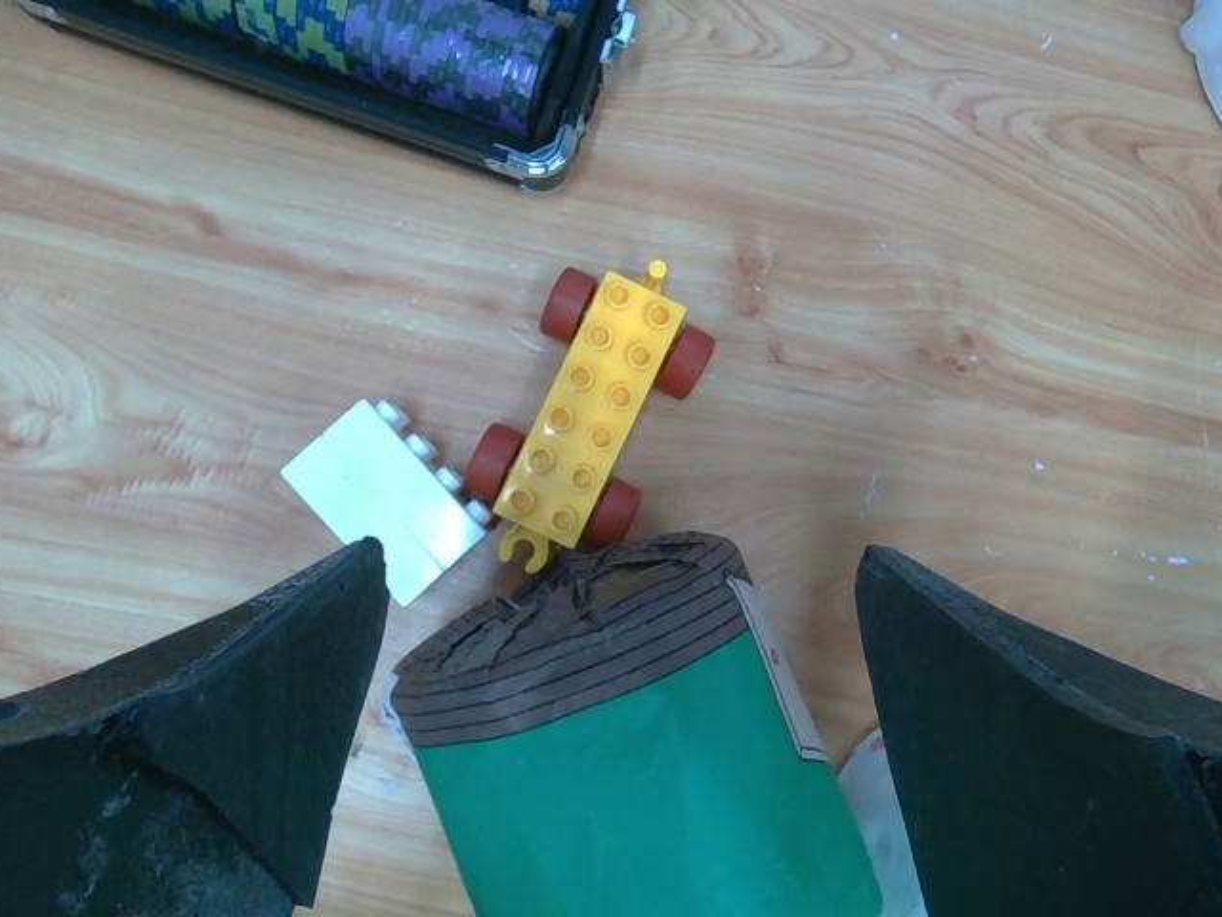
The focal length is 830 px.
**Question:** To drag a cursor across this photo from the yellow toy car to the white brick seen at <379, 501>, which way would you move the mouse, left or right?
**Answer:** left

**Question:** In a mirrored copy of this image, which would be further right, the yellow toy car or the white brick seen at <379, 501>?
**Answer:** the white brick

